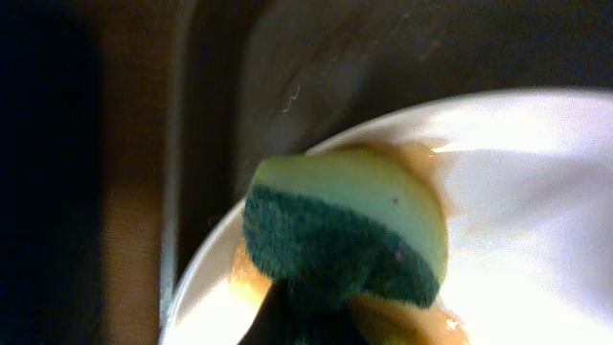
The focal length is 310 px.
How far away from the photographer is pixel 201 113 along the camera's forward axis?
9.9 centimetres

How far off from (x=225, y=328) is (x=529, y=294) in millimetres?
97

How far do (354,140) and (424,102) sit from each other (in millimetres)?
24

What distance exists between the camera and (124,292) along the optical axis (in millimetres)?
117

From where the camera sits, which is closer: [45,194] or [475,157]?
[475,157]

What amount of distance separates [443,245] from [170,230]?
89 mm

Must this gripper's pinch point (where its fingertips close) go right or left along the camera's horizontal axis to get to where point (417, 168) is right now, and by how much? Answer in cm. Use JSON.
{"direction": "right", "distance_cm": 3.2}

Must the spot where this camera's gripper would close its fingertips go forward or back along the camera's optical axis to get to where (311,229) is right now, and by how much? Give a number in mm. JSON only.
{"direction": "back", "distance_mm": 22}

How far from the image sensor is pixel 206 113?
99 mm

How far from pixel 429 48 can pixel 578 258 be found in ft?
0.243

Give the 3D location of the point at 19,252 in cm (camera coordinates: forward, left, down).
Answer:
(11.8, 11.0, 3.0)

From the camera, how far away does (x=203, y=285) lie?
10.1cm

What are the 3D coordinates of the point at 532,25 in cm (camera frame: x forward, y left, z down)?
(8.3, -6.1, -4.0)

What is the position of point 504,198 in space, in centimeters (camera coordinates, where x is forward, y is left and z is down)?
(8.7, -5.6, 0.7)

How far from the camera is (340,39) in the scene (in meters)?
0.091

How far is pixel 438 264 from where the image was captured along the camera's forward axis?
3.47 inches

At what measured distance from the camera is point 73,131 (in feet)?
0.347

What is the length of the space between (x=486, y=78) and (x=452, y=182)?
31 millimetres

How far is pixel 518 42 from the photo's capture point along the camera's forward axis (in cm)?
8.5

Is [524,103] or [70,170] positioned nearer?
[524,103]

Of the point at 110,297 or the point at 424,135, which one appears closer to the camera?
the point at 424,135

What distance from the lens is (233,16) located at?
9.2 centimetres

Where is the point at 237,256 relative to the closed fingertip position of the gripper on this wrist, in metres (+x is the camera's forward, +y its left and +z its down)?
(0.004, 0.021, -0.007)

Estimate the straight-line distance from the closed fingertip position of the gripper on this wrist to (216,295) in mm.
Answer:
31
